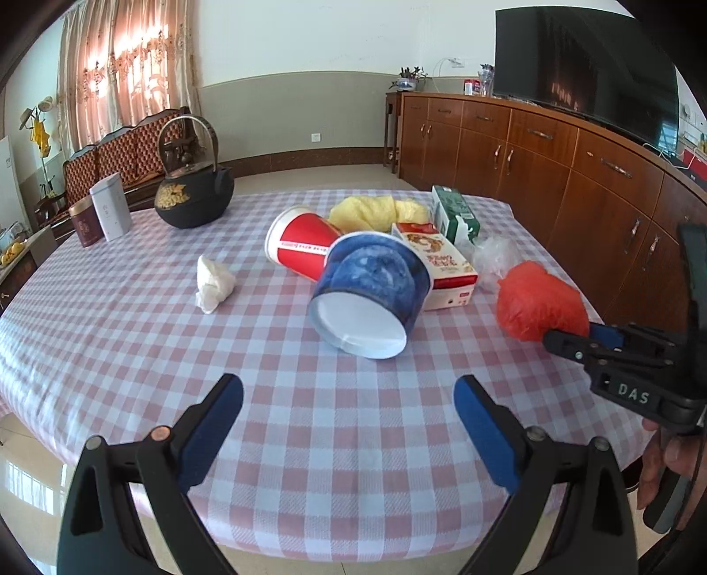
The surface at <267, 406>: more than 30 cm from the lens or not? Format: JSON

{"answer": false}

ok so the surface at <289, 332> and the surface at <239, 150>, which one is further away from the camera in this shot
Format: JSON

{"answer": "surface at <239, 150>"}

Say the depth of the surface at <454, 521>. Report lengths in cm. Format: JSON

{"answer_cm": 10.5}

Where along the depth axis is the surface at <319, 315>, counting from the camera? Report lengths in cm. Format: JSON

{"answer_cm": 18.1}

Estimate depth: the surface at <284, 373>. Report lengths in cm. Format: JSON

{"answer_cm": 18.9}

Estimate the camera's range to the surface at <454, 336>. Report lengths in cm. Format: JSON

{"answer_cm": 21.2}

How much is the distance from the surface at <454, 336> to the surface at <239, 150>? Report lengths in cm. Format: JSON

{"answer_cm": 260.9}

